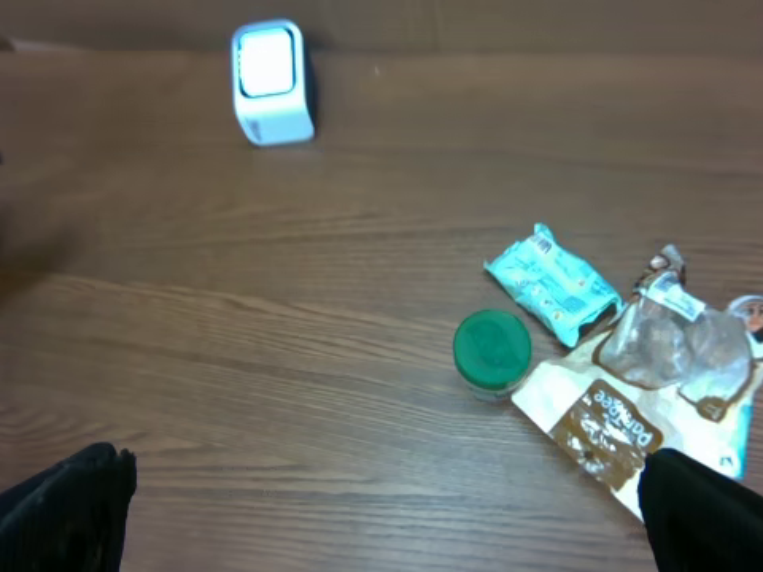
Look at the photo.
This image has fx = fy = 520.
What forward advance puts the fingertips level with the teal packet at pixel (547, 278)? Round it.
The teal packet at pixel (547, 278): 39 centimetres.

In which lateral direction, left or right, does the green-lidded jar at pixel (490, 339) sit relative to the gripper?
Pretty sure it's right.

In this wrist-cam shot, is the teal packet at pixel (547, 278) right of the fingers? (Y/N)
Y.

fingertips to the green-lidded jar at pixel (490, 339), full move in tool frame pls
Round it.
It's 8 centimetres right, 15 centimetres down and 30 centimetres forward in the gripper's frame.

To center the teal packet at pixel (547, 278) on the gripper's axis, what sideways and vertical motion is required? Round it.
To center the teal packet at pixel (547, 278) on the tool axis, the gripper moves 15 centimetres right and 13 centimetres down.

